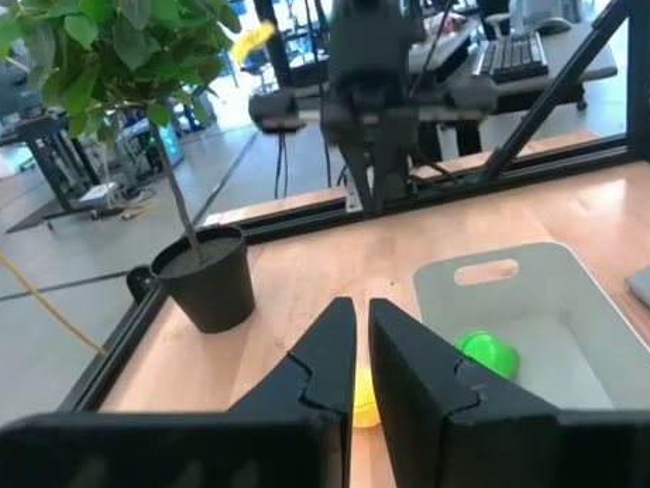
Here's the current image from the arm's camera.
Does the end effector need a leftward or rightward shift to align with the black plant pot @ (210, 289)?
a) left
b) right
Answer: a) left
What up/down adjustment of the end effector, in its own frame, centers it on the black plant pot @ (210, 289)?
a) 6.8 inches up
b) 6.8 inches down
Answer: b) 6.8 inches down
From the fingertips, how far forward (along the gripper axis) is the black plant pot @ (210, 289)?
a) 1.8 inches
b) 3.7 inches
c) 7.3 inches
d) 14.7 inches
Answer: d) 14.7 inches
